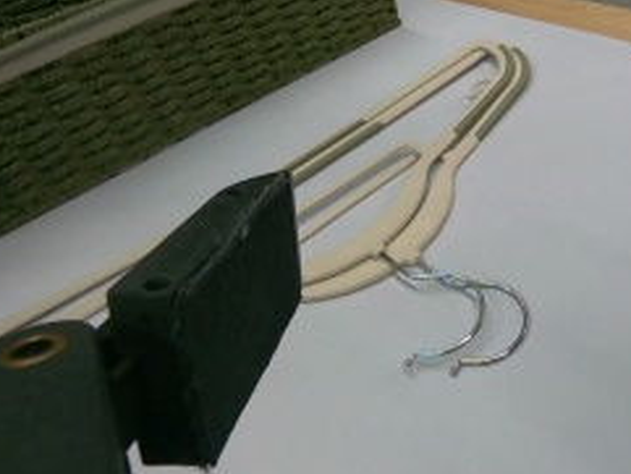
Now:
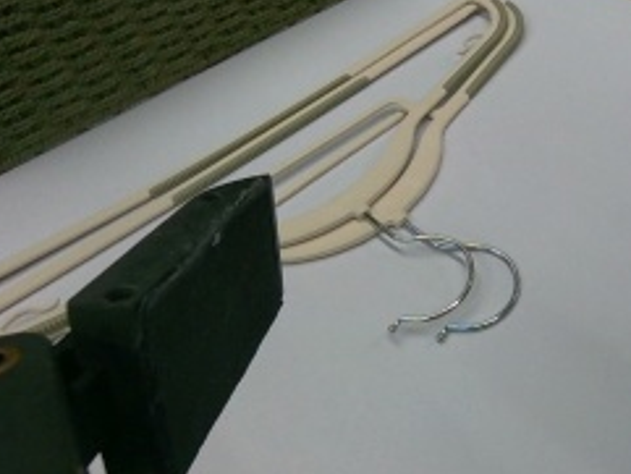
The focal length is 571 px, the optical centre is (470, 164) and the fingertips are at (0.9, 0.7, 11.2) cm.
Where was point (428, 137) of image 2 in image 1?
[440, 178]
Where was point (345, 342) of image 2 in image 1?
[363, 376]
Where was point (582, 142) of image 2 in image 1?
[587, 182]
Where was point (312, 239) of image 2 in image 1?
[330, 279]
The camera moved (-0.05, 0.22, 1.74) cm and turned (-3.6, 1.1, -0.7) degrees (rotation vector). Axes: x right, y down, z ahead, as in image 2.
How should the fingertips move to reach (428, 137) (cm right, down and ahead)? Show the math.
In image 1: (440, 178)
Lens distortion: small
Corrected for the turn = (440, 178) rotated by (3.6, -1.1, 0.7) degrees = (429, 142)
Disparity in y = 142 - 137 = 5 px, too small to triangulate
Estimated depth ≈ 34.2 cm
Right of the camera = (x - centre x) × depth / focal length = (428 - 470) × 34.2 / 571 = -2.5 cm
Down from the camera = (y - centre y) × depth / focal length = (137 - 164) × 34.2 / 571 = -1.6 cm
Offset = (right, down, depth) - fingertips = (-2.5, -1.6, 34.2) - (0.9, 0.7, 11.2) = (-3.4, -2.3, 23.0) cm
Would the fingertips close on that exact spot? no
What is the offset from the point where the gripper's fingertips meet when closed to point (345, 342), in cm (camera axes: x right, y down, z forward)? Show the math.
In image 1: (363, 376)
Lens distortion: small
Corrected for the turn = (363, 376) rotated by (3.6, -1.1, 0.7) degrees = (352, 335)
Disparity in x = 352 - 345 = 7 px, too small to triangulate
Estimated depth ≈ 24.6 cm
Right of the camera = (x - centre x) × depth / focal length = (345 - 470) × 24.6 / 571 = -5.4 cm
Down from the camera = (y - centre y) × depth / focal length = (342 - 164) × 24.6 / 571 = 7.7 cm
Offset = (right, down, depth) - fingertips = (-5.4, 7.7, 24.6) - (0.9, 0.7, 11.2) = (-6.3, 7.0, 13.4) cm
Would the fingertips close on that exact spot? no
